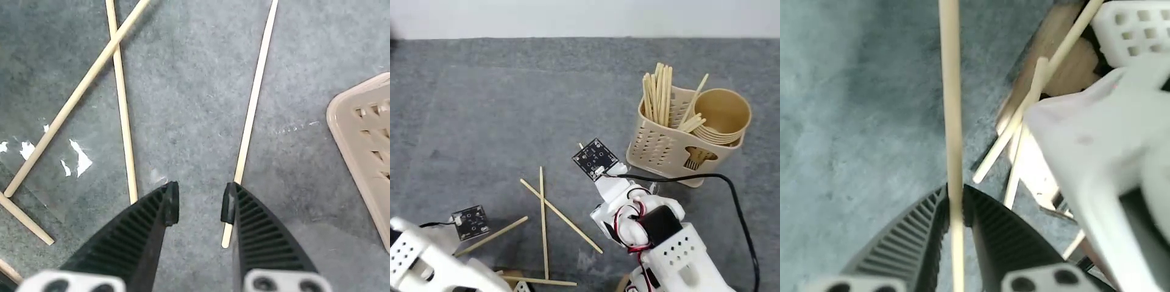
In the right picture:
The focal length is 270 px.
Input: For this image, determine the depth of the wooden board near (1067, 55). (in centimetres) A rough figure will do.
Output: 14 centimetres.
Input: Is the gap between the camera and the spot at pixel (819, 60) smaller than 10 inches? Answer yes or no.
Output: yes
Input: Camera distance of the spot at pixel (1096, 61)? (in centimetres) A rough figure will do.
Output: 15 centimetres from the camera.
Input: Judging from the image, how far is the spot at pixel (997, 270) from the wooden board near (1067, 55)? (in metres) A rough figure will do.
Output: It's about 0.11 metres.
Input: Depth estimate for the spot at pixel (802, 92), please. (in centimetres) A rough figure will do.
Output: About 15 centimetres.
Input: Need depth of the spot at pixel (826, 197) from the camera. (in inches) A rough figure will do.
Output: Estimated at 7 inches.
